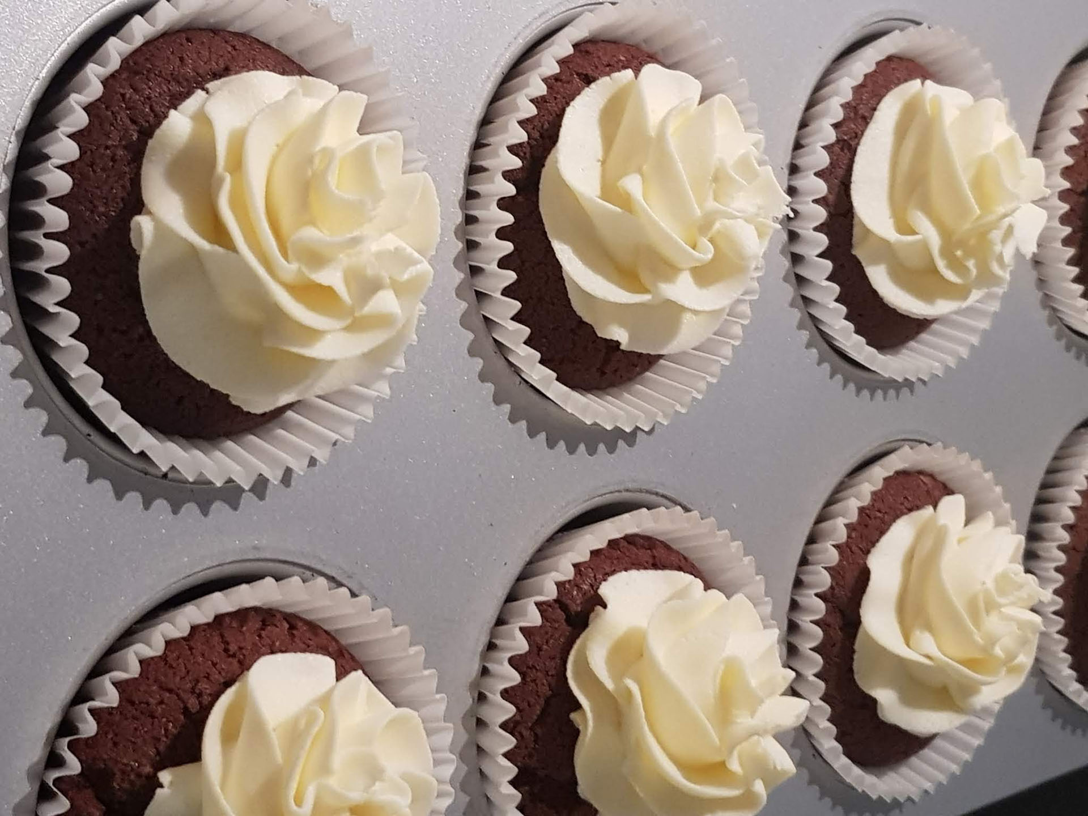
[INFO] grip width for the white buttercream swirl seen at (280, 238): 4.9 cm.
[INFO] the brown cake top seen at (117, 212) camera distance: 26.1 cm.
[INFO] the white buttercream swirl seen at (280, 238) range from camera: 26.2 cm.
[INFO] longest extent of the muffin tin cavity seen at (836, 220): 6.9 cm.
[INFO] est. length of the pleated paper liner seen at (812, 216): 6.5 cm.
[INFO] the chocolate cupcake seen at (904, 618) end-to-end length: 6.8 cm.
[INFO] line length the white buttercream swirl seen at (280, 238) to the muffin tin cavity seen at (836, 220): 12.1 cm.
